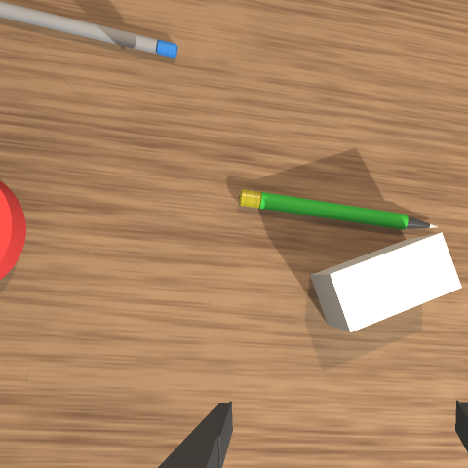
To aim directly at the block near column 385, row 282, the end effector must shift, in its own camera frame, up.
The pen near column 80, row 27 lies ahead of the gripper tips, along the gripper axis, by thirteen centimetres.
To bring the jaws onto the pen near column 329, row 211 vertically in the wrist view, the gripper should travel five centimetres up.
The pen near column 329, row 211 lies ahead of the gripper tips, along the gripper axis, by fourteen centimetres.
